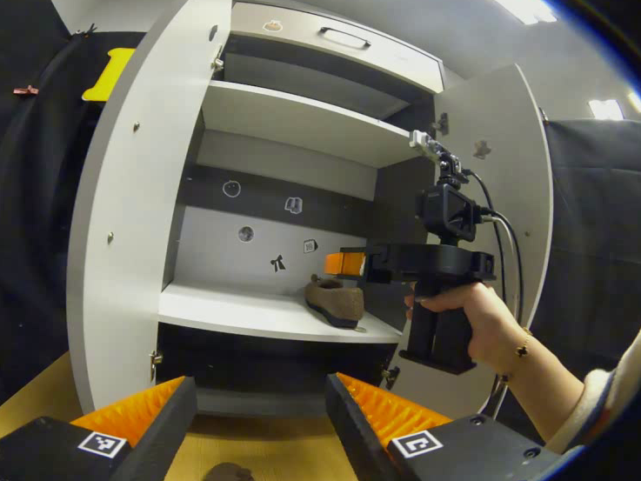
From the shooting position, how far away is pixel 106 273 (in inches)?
6.74

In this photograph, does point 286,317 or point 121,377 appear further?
point 286,317

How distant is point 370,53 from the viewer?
494mm

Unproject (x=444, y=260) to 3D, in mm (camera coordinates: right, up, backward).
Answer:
(97, -17, -202)

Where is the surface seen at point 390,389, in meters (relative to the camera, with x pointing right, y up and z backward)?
(0.160, -0.337, -0.484)

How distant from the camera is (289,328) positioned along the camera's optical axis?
18.41 inches

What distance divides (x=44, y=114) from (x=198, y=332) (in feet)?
3.404

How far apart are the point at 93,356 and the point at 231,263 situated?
54.1 cm

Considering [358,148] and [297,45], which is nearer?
[297,45]

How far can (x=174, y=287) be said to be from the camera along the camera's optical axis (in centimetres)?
54.5

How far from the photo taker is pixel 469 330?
0.202 metres

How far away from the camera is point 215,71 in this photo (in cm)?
40.1

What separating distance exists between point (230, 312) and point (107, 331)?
1.013 ft

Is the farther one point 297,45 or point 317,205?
point 317,205

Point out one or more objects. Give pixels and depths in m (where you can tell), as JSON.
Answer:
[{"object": "floor", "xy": [305, 471]}, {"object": "shelf", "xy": [244, 315], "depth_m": 0.485}]

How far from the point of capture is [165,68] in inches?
7.17

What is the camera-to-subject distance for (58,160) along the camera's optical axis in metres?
0.585

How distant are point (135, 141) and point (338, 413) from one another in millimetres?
259
